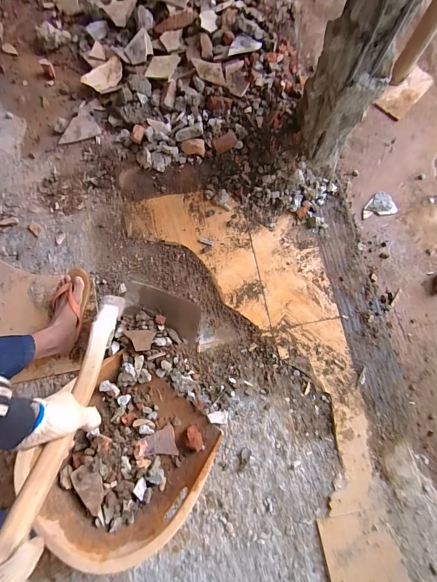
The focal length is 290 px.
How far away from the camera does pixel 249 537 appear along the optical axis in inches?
29.29

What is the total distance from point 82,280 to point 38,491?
54.4 cm

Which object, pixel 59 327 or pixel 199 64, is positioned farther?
pixel 199 64

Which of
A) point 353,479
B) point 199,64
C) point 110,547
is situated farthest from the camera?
point 199,64

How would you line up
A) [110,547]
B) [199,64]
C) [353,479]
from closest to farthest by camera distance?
[110,547] < [353,479] < [199,64]

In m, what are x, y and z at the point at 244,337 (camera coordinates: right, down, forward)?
(0.076, 0.136, 0.851)

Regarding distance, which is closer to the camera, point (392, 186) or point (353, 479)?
point (353, 479)

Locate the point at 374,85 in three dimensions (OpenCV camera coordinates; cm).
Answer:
(32.6, -43.1, 61.3)

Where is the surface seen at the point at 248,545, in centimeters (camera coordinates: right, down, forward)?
(7.7, 65.2, 73.9)

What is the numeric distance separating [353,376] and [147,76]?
3.704ft

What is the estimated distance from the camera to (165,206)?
93.2cm

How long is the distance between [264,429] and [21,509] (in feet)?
1.956

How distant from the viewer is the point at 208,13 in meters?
0.935

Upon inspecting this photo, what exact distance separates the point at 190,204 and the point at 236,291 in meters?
0.317

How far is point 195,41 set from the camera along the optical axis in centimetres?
94.5

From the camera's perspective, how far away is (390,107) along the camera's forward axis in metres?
1.027

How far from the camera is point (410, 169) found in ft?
3.230

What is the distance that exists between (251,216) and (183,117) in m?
0.378

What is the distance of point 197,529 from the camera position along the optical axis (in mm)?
758

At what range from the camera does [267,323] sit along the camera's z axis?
84.9 centimetres

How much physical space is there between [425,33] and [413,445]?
1.200 meters

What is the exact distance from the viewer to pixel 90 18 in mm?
1066

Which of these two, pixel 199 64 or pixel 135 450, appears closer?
pixel 135 450
